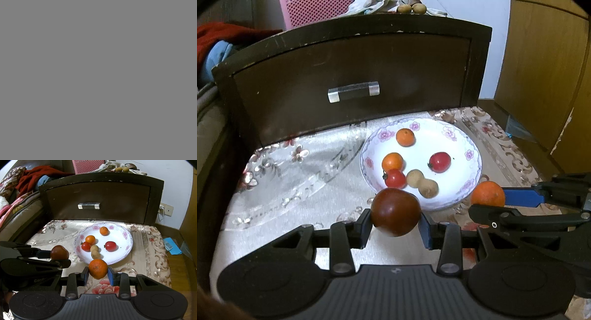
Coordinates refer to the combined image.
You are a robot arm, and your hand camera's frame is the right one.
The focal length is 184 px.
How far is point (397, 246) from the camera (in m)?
0.215
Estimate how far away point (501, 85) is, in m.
0.753
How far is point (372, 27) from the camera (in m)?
0.221
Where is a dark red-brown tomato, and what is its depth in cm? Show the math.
Location: (395, 212)
Opposite edges: (371, 203), (418, 222)
Size in the image = √((418 - 371)² + (222 - 203)²) = 51 px
Real size ≈ 3.8 cm
Depth = focal length · real size / size in the image = 184 · 3.8 / 51 = 13.7 cm
